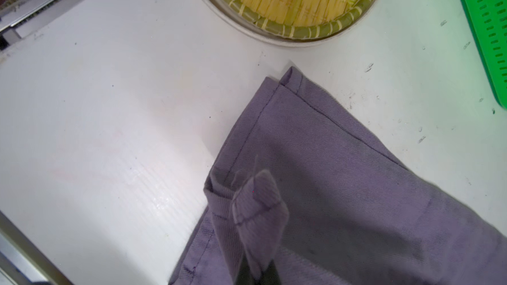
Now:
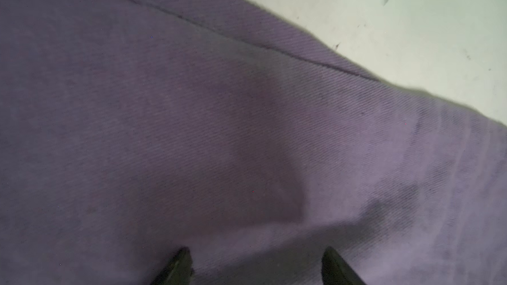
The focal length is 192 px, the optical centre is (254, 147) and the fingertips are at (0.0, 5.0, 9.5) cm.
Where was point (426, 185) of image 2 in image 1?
[428, 242]
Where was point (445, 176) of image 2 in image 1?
[443, 242]
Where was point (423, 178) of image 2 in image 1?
[428, 237]
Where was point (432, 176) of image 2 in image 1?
[434, 238]
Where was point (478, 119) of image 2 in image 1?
[472, 216]
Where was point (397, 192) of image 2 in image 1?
[410, 238]
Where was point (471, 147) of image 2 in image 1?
[466, 232]
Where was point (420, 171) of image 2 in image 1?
[427, 232]
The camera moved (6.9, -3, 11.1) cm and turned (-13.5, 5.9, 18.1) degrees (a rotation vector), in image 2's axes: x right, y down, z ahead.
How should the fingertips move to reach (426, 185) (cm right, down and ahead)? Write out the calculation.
Same point in image 1: (428, 242)
Lens distortion: small, but non-square pixels can throw off triangulation
Estimated depth ≈ 12.4 cm
Right of the camera = (x - centre x) * depth / focal length = (426 - 254) * 12.4 / 192 = 11.1 cm
Down from the camera = (y - centre y) * depth / focal length = (185 - 147) * 12.4 / 192 = 2.5 cm
From the fingertips = (right, down, depth) - fingertips = (11.1, 2.5, 12.4) - (0.0, 5.0, 9.5) = (11.1, -2.5, 2.9) cm
If I closed now, would that point be between the fingertips? no
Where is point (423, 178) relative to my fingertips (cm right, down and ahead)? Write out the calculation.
Same point in image 1: (428, 237)
Lens distortion: small, but non-square pixels can throw off triangulation
Estimated depth ≈ 12.3 cm
Right of the camera = (x - centre x) * depth / focal length = (423 - 254) * 12.3 / 192 = 10.8 cm
Down from the camera = (y - centre y) * depth / focal length = (178 - 147) * 12.3 / 192 = 2.0 cm
From the fingertips = (right, down, depth) - fingertips = (10.8, 2.0, 12.3) - (0.0, 5.0, 9.5) = (10.8, -3.0, 2.8) cm
If I closed now, would that point be between the fingertips? no
